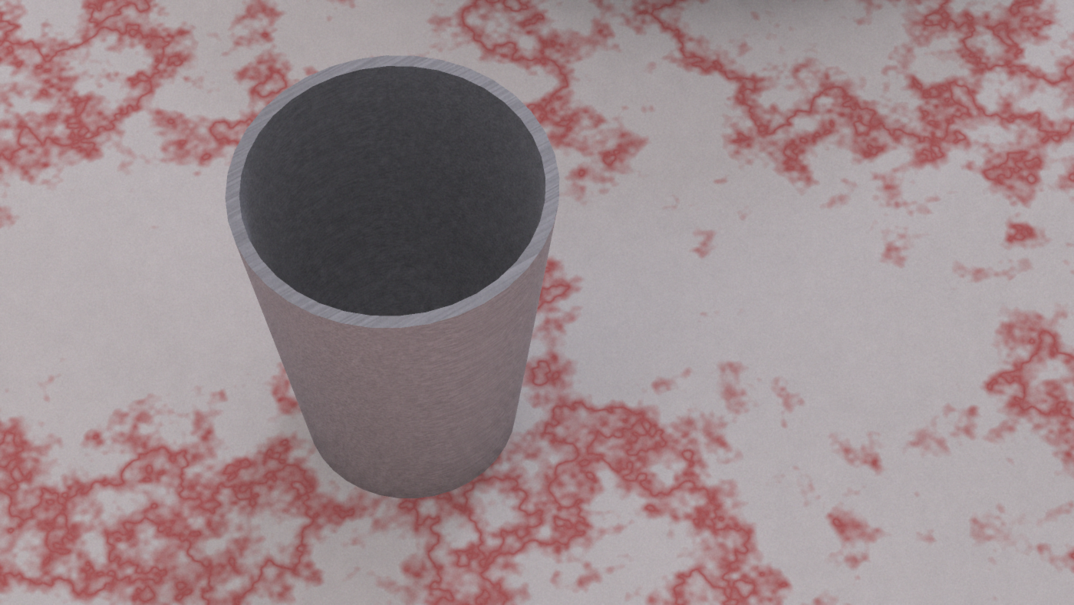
Please work out how wide the cup is. Tell me briefly.
=> The cup is approximately 6.8 centimeters in width.
please estimate depth for the cup
Tell me briefly.
=> The distance from the camera to the cup is 70.5 centimeters.
